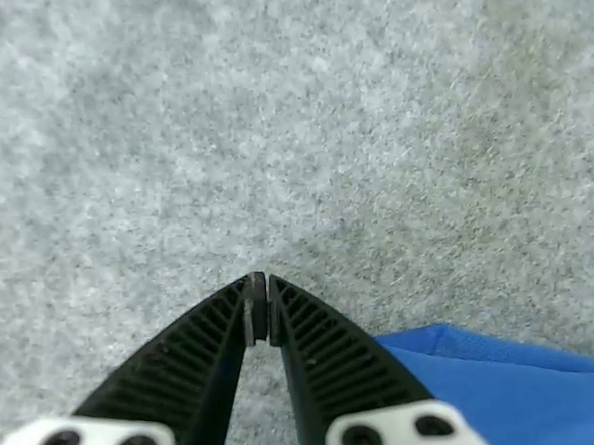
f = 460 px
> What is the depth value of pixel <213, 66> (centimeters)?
Roughly 12.9 cm.
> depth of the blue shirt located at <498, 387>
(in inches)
Roughly 5.3 in.
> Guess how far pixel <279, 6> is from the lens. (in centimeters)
Roughly 12.8 cm.
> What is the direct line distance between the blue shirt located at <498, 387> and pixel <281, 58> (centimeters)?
Roughly 11.3 cm.
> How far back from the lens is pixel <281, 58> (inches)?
Roughly 5.1 in.
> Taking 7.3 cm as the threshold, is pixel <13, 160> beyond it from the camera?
Yes.
